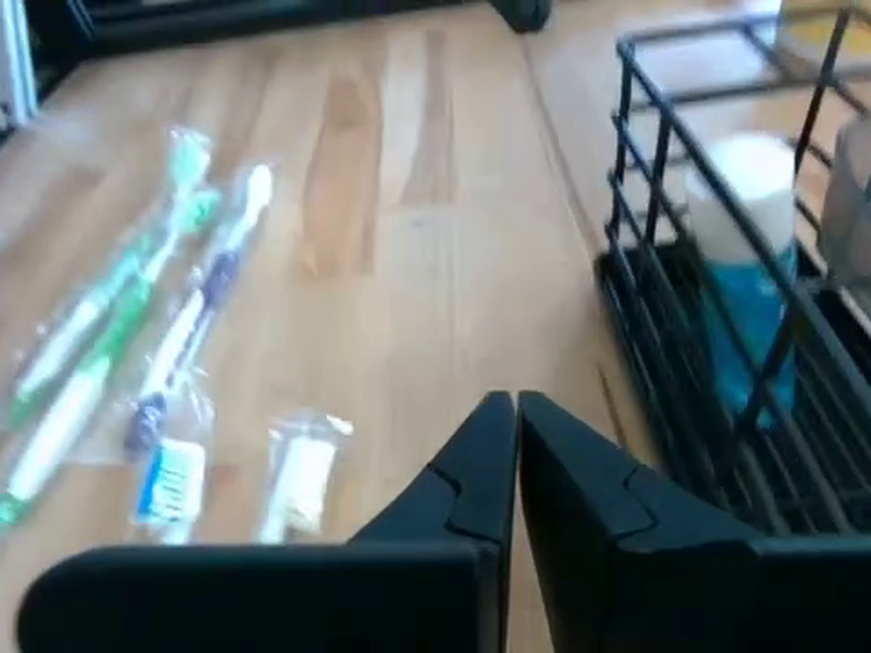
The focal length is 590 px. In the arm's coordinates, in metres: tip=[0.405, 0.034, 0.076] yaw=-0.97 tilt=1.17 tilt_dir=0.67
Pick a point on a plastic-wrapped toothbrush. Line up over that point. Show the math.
Plastic-wrapped toothbrush: at (187, 329)
Going straight down, the gripper lands at: (553, 596)
Gap right in the picture ~ -0.146 m
Gap up in the picture ~ 0.116 m
Picture right, in the arm's axes = (cos(yaw), sin(yaw)) = (cos(-0.97), sin(-0.97)) = (0.565, -0.825)
Picture up, in the arm's axes = (-sin(yaw), cos(yaw)) = (0.825, 0.565)
Move = gap right * picture right + gap up * picture up = -0.146 * (0.565, -0.825) + 0.116 * (0.825, 0.565) = (0.013, 0.186) m
Goal = tip + move = (0.405, 0.034) + (0.013, 0.186) = (0.418, 0.220) m
Distance to move = sqrt(0.013**2 + 0.186**2) = 0.186 m
Lined up already (within 0.02 m)? 0.186 >= 0.02, so no
